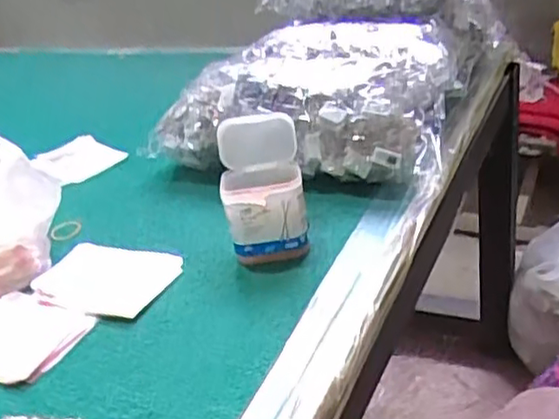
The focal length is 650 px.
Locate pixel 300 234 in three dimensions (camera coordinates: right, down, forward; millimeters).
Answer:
(18, 21, 544)

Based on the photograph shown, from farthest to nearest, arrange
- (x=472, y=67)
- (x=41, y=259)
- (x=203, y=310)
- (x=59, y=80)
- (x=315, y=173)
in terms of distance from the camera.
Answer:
(x=59, y=80) → (x=472, y=67) → (x=315, y=173) → (x=41, y=259) → (x=203, y=310)

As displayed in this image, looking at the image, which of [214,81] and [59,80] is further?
[59,80]

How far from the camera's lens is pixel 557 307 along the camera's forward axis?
2.949ft

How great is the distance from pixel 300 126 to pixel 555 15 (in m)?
0.97

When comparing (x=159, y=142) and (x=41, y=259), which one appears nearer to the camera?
(x=41, y=259)

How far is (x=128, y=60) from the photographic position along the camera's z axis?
1.10 metres

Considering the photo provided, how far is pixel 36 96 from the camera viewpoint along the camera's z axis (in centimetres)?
122.5

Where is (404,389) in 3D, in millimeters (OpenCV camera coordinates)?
(226, 325, 1175)

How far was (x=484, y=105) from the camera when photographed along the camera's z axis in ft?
2.54

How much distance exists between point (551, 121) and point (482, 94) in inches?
25.32

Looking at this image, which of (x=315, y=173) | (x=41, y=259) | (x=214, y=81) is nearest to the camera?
(x=41, y=259)

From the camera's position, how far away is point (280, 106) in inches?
25.38

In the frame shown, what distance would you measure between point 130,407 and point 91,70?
2.829 feet

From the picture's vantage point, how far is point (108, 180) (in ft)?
2.36

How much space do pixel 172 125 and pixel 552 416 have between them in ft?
1.70

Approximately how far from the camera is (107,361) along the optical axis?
0.47 m

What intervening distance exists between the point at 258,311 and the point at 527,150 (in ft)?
3.49

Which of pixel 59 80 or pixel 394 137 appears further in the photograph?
pixel 59 80

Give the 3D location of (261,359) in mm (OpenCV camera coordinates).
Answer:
(-12, 101, 440)

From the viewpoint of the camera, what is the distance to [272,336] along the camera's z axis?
0.46 m

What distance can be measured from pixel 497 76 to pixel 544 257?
0.32m

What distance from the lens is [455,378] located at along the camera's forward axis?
1.17 meters
